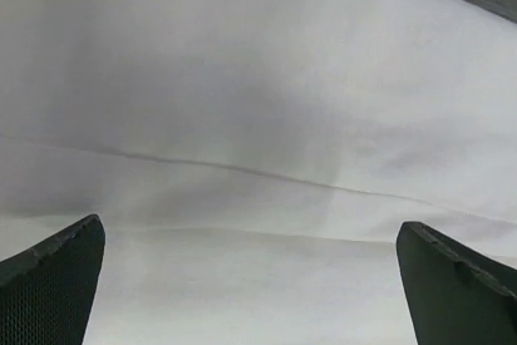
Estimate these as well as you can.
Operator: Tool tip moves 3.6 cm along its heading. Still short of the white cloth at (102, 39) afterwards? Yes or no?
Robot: Yes
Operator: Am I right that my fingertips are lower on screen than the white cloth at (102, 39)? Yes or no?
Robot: Yes
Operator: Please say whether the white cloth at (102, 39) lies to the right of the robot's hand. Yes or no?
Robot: No
